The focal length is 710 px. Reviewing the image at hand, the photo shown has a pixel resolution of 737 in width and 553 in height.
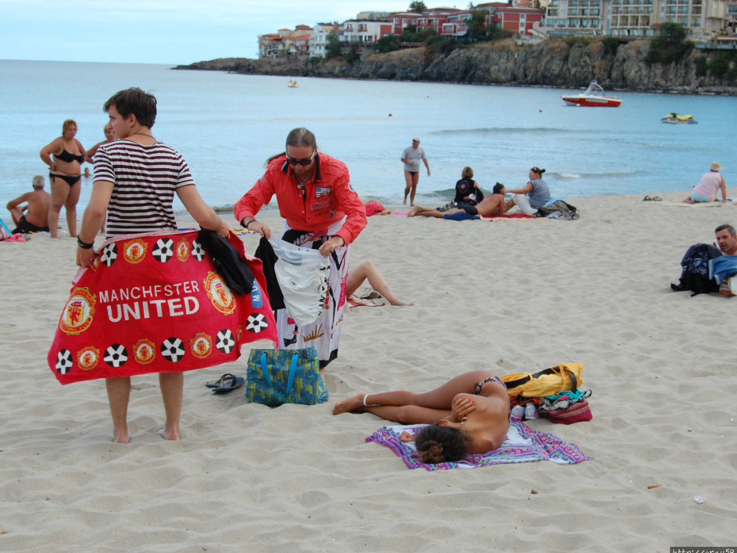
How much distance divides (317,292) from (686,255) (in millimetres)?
4768

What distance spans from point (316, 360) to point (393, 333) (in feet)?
5.69

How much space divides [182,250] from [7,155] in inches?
1021

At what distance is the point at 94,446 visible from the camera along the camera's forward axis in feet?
12.1

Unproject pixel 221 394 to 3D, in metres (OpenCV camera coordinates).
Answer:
(-0.97, 0.78, 4.65)

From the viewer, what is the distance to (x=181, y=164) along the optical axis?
11.3 ft

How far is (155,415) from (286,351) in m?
0.87

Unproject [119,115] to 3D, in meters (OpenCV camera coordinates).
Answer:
(-1.19, -0.77, 3.34)

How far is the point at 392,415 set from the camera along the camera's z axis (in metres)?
4.17

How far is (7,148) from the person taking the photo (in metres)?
28.2

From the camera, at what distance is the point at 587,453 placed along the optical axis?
378 cm

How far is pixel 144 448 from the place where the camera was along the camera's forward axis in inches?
144

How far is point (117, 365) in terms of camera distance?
3.39 meters

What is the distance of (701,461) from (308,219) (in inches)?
104

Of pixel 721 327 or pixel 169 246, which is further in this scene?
pixel 721 327

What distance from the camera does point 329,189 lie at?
4491 millimetres

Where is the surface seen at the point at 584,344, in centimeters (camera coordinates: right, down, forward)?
(176, 55, 578)

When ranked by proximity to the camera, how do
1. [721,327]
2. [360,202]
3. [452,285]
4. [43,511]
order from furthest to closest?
1. [452,285]
2. [721,327]
3. [360,202]
4. [43,511]

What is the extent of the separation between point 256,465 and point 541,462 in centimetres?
145

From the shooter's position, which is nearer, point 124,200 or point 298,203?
point 124,200

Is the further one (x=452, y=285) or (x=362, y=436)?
(x=452, y=285)

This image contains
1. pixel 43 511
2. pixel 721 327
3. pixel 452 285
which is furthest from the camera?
pixel 452 285

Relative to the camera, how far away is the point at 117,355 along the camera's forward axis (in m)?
3.38
